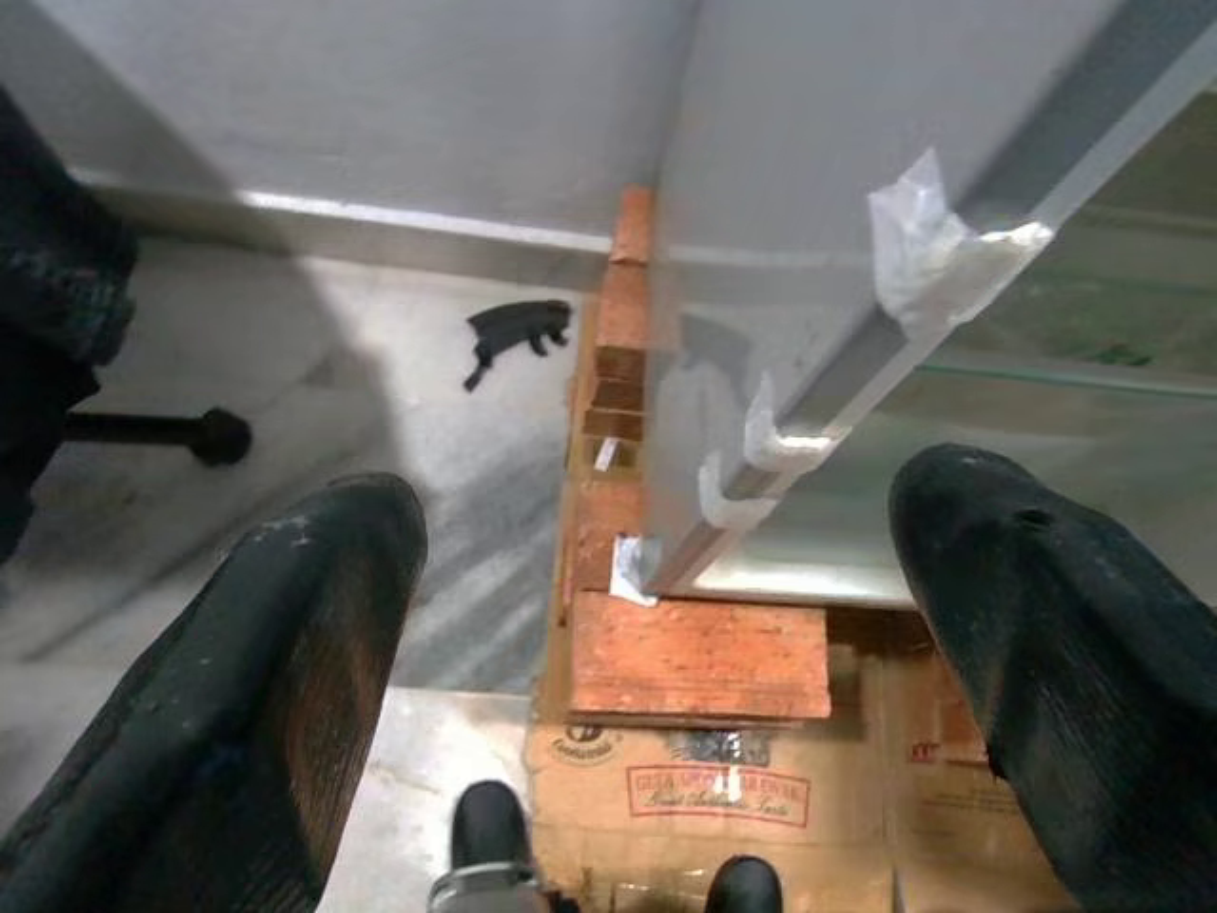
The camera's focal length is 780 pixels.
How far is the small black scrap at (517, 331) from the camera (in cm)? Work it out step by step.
Actual size ≈ 12.1 cm
Edges: (474, 352), (569, 307)
Size in pixels = √((569 - 474)² + (352 - 307)²) = 105 px
Distance = focal length · actual size / size in pixels = 780 · 12.1 / 105 = 89.9 cm
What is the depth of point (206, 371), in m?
0.83
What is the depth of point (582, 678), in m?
0.58
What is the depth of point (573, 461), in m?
0.83
